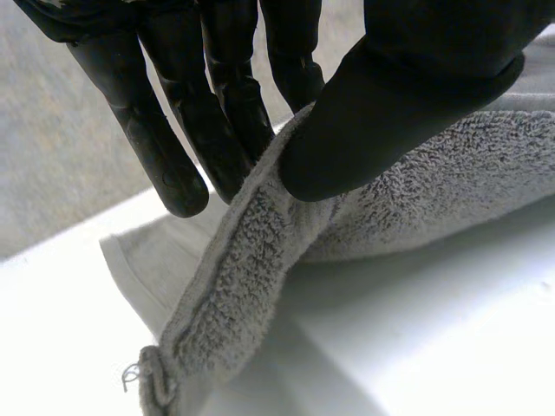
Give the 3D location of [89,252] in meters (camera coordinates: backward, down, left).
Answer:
(-0.494, 0.061, 0.276)

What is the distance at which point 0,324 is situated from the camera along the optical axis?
40.8 cm

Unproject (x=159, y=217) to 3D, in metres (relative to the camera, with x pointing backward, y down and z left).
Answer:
(-0.527, 0.011, 0.185)

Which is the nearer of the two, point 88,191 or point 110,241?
point 110,241

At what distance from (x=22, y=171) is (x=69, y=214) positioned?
0.099 m

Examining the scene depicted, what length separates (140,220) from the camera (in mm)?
542

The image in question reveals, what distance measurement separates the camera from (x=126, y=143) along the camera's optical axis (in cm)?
61.4

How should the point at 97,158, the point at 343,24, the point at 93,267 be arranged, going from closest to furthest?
the point at 93,267 < the point at 97,158 < the point at 343,24

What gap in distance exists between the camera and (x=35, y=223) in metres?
0.580

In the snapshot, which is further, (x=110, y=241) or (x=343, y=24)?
(x=343, y=24)

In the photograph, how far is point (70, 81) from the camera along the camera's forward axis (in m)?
0.552

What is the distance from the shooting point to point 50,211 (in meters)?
0.586

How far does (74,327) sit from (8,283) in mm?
215

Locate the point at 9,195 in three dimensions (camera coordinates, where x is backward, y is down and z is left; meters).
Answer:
(-0.553, -0.025, 0.441)

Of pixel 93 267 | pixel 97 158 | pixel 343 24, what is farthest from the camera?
pixel 343 24

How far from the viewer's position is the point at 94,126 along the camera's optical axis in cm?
58.4

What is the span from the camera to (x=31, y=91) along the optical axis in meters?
0.532

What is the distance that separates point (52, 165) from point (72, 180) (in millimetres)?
38

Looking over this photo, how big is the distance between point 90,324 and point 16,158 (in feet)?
1.153

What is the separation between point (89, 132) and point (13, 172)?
0.438 feet

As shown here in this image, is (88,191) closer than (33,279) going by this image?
No

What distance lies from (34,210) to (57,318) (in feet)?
0.915

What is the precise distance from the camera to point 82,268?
464mm
